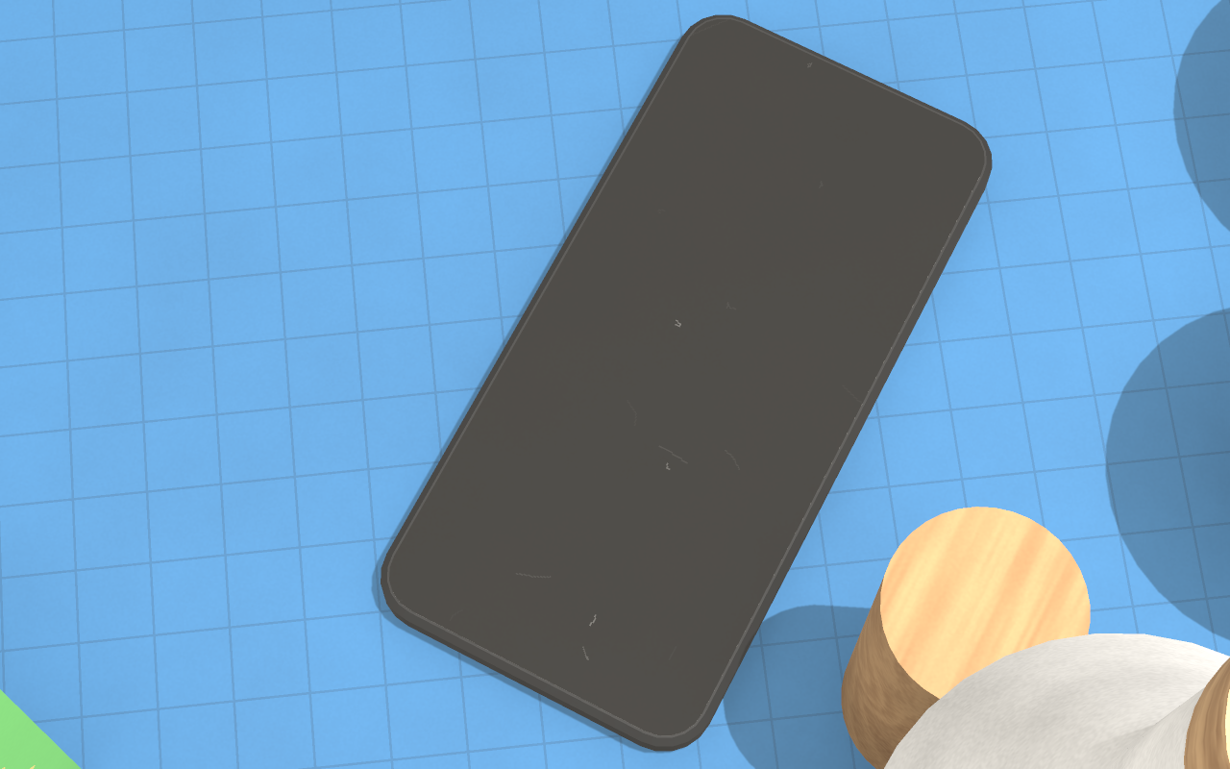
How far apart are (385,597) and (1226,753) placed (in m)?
0.324

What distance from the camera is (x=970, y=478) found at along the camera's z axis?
1.806 ft

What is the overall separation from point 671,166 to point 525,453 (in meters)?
0.074

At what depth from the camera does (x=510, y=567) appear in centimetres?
53.5

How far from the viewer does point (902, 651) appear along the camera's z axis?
1.501 feet

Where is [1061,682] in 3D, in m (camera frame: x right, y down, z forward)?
(0.057, 0.038, 0.324)

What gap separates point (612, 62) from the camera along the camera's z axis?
22.96 inches

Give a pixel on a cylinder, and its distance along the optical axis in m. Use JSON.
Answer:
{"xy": [955, 617], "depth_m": 0.460}

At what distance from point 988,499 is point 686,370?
0.071m

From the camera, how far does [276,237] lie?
1.864 ft

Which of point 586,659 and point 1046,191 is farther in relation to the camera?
point 1046,191

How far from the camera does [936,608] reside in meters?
0.460

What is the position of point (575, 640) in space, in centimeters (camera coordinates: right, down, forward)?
(-0.8, 5.3, 53.0)

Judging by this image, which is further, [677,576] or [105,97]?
[105,97]

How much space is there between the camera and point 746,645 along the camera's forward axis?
1.741 ft

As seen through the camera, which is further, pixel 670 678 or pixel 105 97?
pixel 105 97

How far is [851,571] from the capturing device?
54.3 cm

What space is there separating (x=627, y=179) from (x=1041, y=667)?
250 mm
